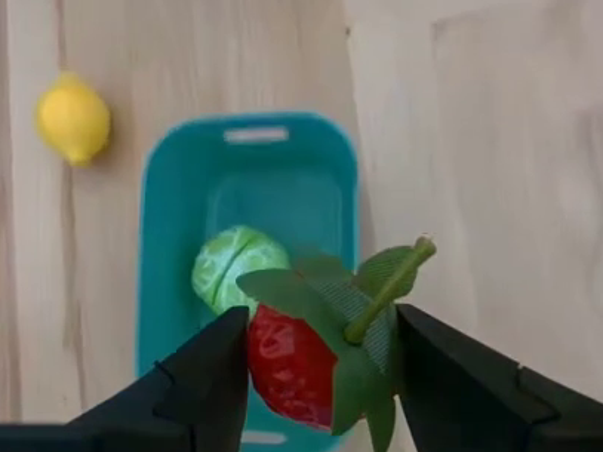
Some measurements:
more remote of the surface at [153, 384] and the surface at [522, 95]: The surface at [522, 95]
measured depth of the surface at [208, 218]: 28.1 cm
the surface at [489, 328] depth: 25.0 cm
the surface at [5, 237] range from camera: 31.2 cm
